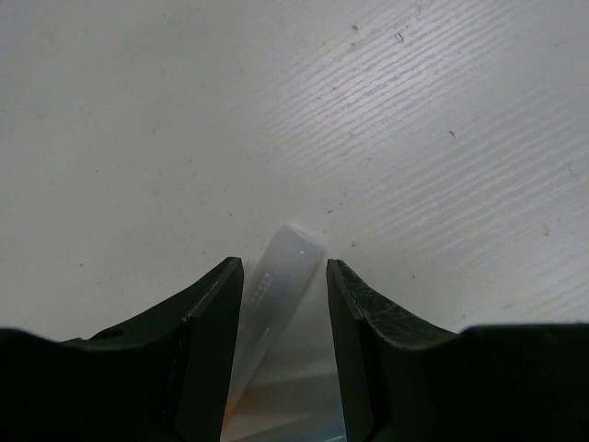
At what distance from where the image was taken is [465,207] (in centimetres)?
14.3

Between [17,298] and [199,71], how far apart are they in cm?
14.7

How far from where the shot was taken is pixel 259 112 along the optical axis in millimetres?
154

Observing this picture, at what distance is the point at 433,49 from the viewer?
0.14 m

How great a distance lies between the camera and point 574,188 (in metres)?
0.14

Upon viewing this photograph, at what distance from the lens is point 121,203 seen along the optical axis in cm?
16.8

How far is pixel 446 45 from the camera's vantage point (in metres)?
0.14

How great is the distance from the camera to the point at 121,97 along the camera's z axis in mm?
164

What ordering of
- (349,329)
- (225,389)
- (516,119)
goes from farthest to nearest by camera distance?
(516,119) > (225,389) > (349,329)

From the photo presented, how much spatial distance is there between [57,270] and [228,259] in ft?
0.32

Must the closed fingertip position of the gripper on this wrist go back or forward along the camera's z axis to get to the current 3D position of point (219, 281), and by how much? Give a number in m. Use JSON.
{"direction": "back", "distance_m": 0.035}

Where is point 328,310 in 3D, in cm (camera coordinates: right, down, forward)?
(1.3, 3.6, 15.4)

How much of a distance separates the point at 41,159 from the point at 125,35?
7.2 centimetres

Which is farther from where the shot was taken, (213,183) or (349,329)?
(213,183)

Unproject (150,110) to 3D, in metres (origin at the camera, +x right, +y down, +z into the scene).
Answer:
(-0.066, -0.052, 0.162)

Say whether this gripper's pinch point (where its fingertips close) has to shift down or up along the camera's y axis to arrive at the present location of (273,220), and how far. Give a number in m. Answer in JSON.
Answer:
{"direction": "up", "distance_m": 0.019}

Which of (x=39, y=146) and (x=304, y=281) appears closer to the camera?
(x=304, y=281)

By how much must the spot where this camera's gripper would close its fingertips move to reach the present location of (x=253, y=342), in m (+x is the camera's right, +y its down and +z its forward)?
(-0.013, 0.034, 0.006)

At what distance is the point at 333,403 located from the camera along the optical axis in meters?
0.15

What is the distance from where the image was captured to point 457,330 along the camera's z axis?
5.78 inches

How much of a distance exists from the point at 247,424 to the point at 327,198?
10.4 centimetres

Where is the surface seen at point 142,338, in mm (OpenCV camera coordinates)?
(-30, 22, 69)

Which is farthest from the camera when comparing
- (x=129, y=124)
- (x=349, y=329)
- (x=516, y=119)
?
(x=129, y=124)

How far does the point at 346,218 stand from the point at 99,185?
4.58 inches

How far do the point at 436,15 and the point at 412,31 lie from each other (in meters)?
0.01

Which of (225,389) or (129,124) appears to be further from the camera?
(129,124)

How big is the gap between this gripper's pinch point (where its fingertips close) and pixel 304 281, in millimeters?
11
